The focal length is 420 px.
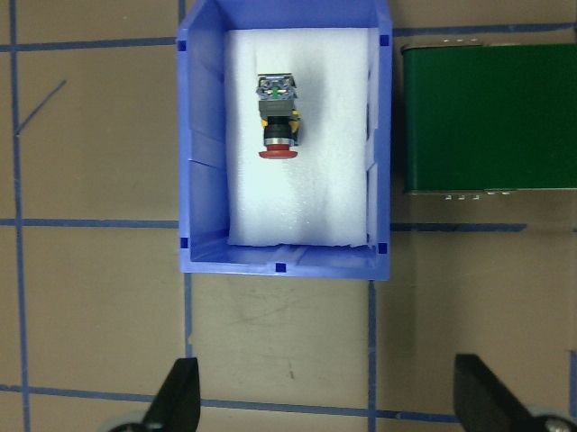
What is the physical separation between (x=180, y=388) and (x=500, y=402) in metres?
0.091

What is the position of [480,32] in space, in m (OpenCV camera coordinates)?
(0.227, -0.221, 0.498)

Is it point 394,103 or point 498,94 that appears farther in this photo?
point 394,103

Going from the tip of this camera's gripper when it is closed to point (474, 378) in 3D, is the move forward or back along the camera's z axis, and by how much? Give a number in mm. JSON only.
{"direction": "back", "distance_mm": 32}

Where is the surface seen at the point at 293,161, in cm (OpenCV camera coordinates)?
(0.3, -6.7, 49.6)

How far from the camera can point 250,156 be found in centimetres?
50.2

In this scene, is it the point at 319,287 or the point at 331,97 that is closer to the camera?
the point at 331,97

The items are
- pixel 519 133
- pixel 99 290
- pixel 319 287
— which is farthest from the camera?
pixel 99 290

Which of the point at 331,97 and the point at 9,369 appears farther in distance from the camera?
the point at 9,369

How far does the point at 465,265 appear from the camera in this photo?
1.672 feet

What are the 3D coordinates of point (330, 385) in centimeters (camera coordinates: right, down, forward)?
(5.0, 21.5, 53.4)

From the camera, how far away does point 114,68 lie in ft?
1.808

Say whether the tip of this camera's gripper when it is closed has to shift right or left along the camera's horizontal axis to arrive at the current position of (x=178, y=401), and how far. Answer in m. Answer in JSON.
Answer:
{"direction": "left", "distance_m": 0.045}

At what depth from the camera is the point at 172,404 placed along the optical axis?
116 millimetres

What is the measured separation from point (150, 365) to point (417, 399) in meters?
0.351

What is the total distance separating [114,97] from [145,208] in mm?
152

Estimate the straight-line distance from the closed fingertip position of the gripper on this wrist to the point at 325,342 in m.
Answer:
0.388

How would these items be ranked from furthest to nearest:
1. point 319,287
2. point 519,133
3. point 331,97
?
point 319,287 > point 331,97 > point 519,133

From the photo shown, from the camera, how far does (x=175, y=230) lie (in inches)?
21.65

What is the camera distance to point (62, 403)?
0.579m

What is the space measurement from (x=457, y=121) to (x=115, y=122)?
0.423m

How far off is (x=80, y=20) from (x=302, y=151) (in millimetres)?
351

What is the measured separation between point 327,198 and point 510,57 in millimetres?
240

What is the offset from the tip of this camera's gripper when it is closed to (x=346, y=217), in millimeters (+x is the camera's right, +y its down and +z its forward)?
(53, -58, 331)

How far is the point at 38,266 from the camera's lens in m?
0.574

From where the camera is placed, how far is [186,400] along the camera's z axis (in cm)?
12.9

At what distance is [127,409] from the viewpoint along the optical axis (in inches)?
22.36
